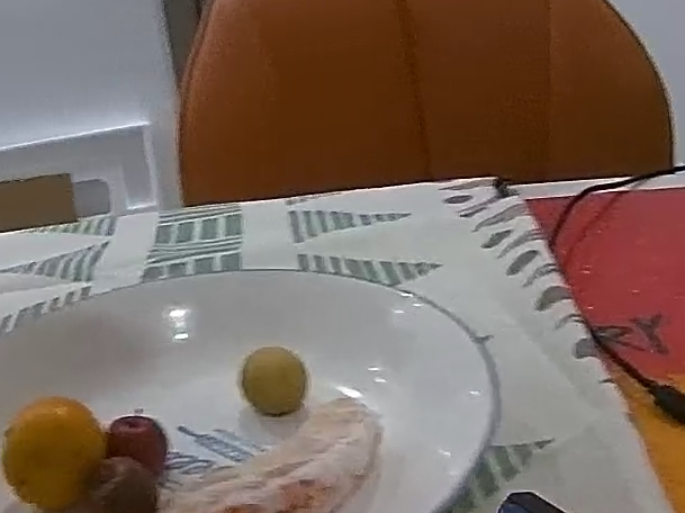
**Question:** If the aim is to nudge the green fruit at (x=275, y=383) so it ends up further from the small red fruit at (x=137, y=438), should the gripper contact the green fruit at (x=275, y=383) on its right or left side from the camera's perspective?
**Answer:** left

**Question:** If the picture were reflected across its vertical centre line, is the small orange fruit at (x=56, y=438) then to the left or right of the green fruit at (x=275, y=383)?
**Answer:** right

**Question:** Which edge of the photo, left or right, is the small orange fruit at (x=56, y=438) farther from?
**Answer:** right

